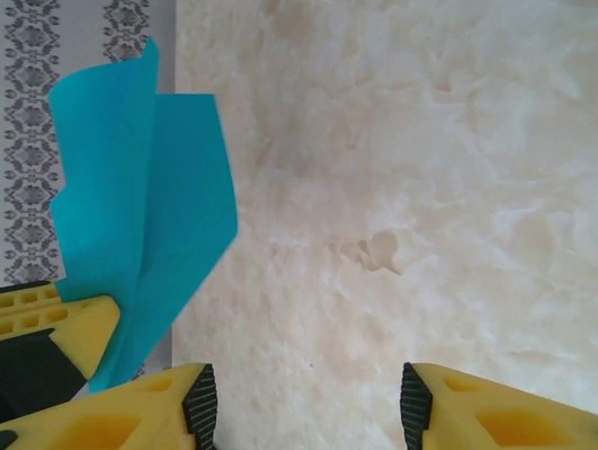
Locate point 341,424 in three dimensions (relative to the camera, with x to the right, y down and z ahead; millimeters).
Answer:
(32, 147, 328)

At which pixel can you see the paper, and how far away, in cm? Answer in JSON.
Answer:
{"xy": [137, 212], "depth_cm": 22.2}

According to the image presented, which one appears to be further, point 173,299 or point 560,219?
point 173,299

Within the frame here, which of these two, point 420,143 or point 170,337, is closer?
point 420,143

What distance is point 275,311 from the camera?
418 millimetres

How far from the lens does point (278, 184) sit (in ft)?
1.348

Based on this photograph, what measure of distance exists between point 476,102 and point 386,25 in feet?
0.304

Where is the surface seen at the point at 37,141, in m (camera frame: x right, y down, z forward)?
(-0.398, -0.127, 0.673)

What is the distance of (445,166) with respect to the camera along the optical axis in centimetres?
24.1

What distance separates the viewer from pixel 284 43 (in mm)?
399

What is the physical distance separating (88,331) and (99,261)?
0.036 m

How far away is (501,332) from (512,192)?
6.8cm

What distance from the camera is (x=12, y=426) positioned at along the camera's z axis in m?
0.067

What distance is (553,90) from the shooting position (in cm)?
18.8

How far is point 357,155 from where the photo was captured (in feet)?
1.010

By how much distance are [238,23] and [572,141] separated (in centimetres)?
40.5

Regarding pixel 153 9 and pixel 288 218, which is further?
pixel 153 9

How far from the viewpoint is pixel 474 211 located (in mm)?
225
